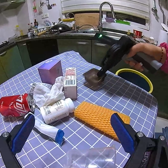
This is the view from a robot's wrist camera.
How broad is the white pill bottle seen at column 57, row 110 in cm? 4.5
Quick question, how long is the white pill bottle seen at column 57, row 110 in cm? 8.3
Depth-wise, the white pill bottle seen at column 57, row 110 or the milk carton seen at column 71, row 82: which comes first? white pill bottle
